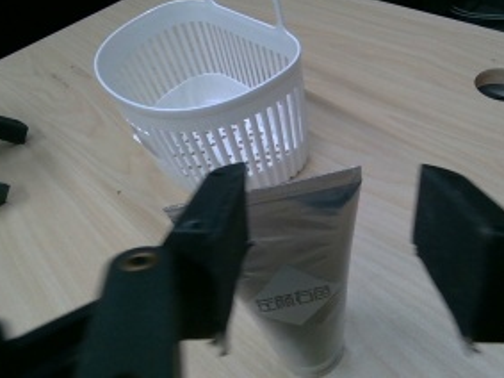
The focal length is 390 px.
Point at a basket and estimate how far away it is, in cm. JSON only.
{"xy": [198, 66], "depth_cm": 36.5}
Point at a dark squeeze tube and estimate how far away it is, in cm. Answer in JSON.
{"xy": [303, 211], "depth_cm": 11.1}
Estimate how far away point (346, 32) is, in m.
0.45
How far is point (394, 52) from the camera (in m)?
0.41
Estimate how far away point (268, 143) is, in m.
0.26
